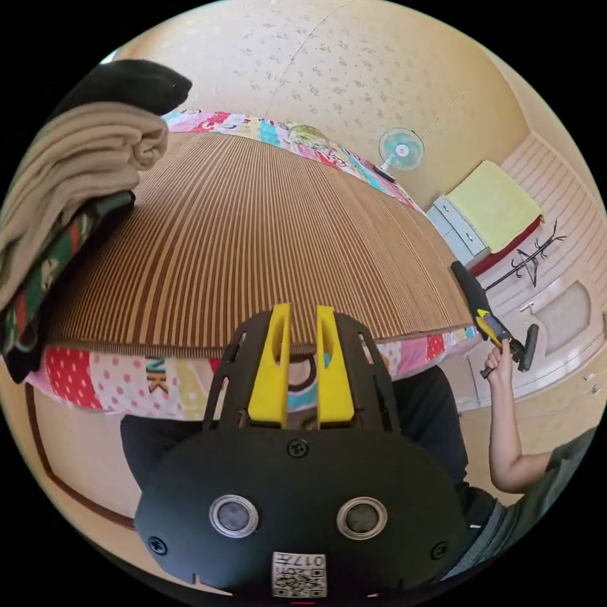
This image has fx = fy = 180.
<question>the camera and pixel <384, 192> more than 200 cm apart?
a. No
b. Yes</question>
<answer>a</answer>
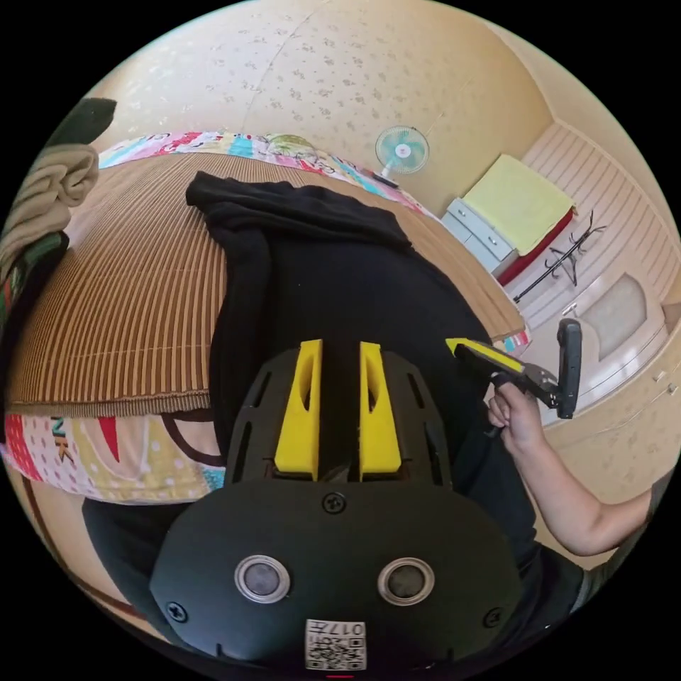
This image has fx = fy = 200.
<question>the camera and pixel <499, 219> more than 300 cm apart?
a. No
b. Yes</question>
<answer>a</answer>
